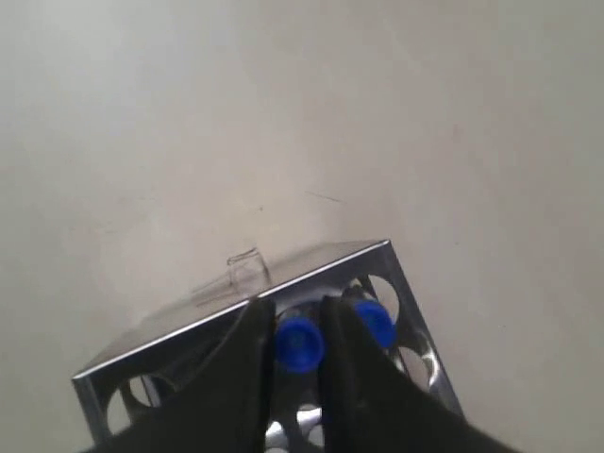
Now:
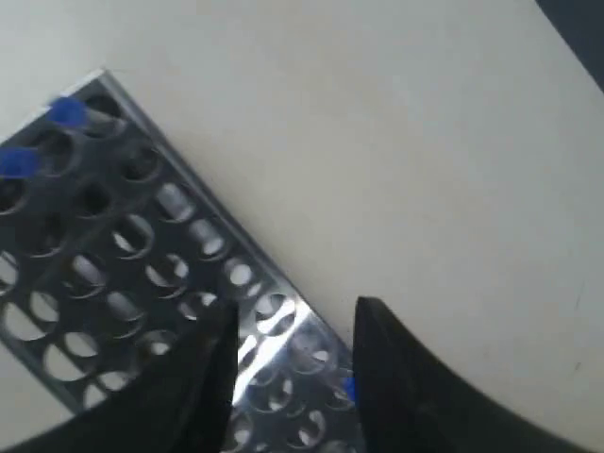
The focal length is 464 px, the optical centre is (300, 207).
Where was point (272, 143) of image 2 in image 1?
[493, 343]
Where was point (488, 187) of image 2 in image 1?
out of view
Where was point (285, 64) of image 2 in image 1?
[533, 253]
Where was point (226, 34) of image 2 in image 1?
[476, 200]
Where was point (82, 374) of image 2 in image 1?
out of view
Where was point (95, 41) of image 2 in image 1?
[337, 168]
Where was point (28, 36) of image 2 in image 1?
[272, 144]
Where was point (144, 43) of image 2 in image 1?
[387, 186]
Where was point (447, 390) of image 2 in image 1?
on the gripper
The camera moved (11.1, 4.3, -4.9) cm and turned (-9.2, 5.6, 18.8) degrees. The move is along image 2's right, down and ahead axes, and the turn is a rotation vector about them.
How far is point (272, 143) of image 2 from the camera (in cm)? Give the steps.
Match in image 1: (493, 343)
Lens distortion: small
Without the rotation = (493, 343) rotated by (9.2, -5.6, -18.8) degrees = (458, 205)
Parallax in x = 458 - 272 = 186 px
Pixels from centre = 458 - 300 = 158 px
Depth = (focal length * move right - pixels from centre * move ahead) / parallax = (464 * 11.1 - 158 * (-4.9)) / 186 = (5150.4 - (-774.2)) / 186 = 5924.6 / 186 = 31.9 cm
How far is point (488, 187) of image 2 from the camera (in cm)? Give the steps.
Match in image 1: out of view, so can't triangulate
Depth: about 35.9 cm
